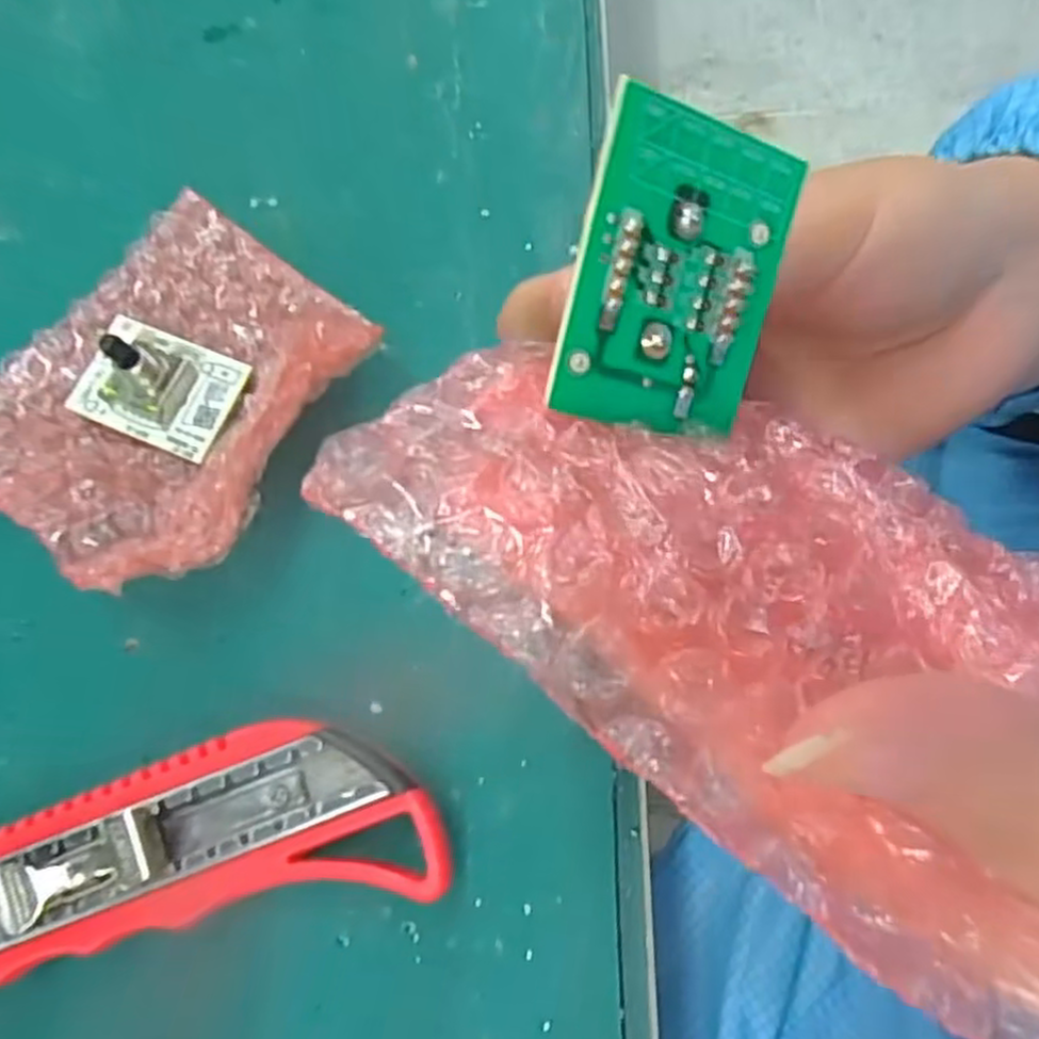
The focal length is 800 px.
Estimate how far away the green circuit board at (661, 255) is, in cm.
11.1
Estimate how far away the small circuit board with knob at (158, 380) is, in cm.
20.8
